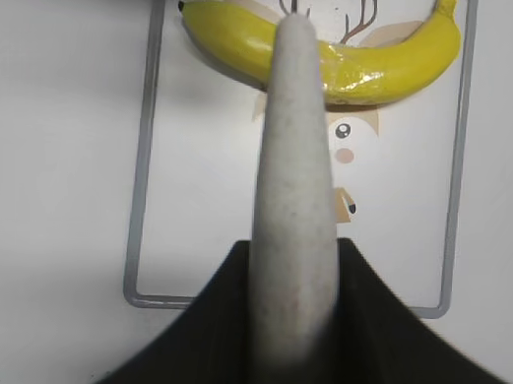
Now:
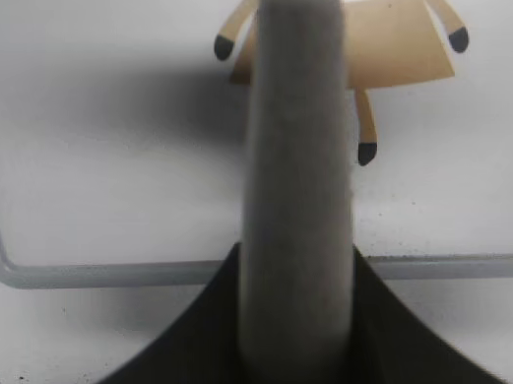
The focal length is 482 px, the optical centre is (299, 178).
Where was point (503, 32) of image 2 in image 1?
[367, 207]
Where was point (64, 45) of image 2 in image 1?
[197, 193]
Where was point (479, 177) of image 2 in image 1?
hidden
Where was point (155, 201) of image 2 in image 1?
[219, 265]
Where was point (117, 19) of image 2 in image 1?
[223, 185]
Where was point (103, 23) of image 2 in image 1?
[216, 186]
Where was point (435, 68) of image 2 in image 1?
[343, 218]
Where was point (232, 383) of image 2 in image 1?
on the gripper
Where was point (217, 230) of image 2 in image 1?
hidden
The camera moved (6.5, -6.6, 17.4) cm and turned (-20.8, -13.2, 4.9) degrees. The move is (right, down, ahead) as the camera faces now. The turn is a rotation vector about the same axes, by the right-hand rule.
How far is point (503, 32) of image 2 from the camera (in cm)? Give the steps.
Same point in image 1: (367, 207)
Lens distortion: small
Corrected for the turn = (367, 207) rotated by (20.8, 13.2, -4.9) degrees = (488, 11)
Parallax in y = 11 - 32 = -21 px
Pixels from centre = 11 - 178 = -167 px
Depth = (focal length * move down - pixels from centre * move ahead) / parallax = (482 * (-6.6) - (-167) * 17.4) / (-21) = (-3181.2 - (-2905.8)) / (-21) = -275.4 / (-21) = 13.1 cm
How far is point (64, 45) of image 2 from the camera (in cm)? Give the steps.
Same point in image 1: (197, 193)
Lens distortion: small
Corrected for the turn = (197, 193) rotated by (20.8, 13.2, -4.9) degrees = (302, 17)
Parallax in x = 302 - 64 = 238 px
Pixels from centre = 302 - 299 = 3 px
Depth = (focal length * move right - pixels from centre * move ahead) / parallax = (482 * 6.5 - 3 * 17.4) / 238 = (3133 - 52.2) / 238 = 3080.8 / 238 = 12.9 cm
